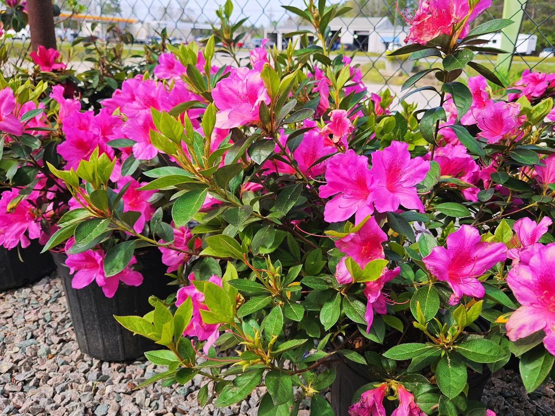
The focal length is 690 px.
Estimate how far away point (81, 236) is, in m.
0.938
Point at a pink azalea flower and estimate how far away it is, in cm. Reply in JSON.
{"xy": [465, 261], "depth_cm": 85.1}
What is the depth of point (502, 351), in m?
0.824
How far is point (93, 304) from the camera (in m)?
1.395
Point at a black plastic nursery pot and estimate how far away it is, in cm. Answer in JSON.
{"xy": [361, 378], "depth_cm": 104.1}
